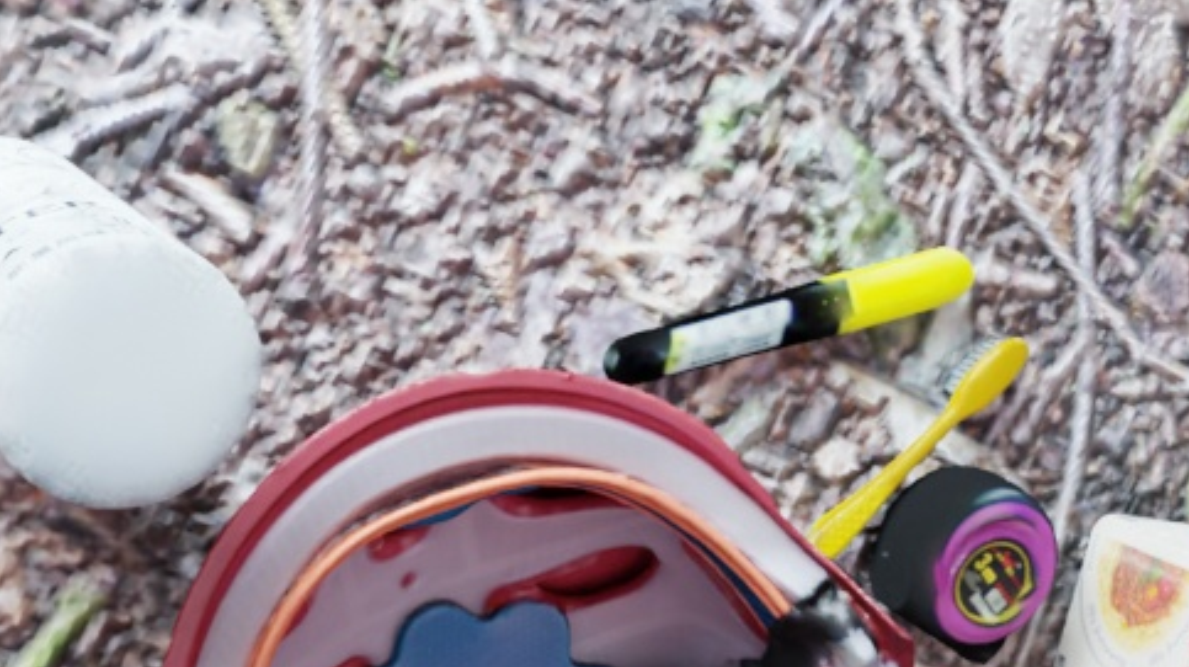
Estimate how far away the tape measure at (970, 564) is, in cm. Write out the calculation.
Edges: (886, 507), (1044, 604)
True size across the line of sight ≈ 6.0 cm
Size in the image = √((1044 − 886)² + (604 − 507)²) = 185 px
Focal length ≈ 2260 px
Depth = focal length × true size / size in the image = 2260 × 6.0 / 185 = 73.3 cm
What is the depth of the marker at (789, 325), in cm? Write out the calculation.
Edges: (602, 365), (971, 269)
True size across the line of sight ≈ 11.7 cm
Size in the image = √((971 − 602)² + (365 − 269)²) = 381 px
Depth = focal length × true size / size in the image = 2260 × 11.7 / 381 = 69.4 cm
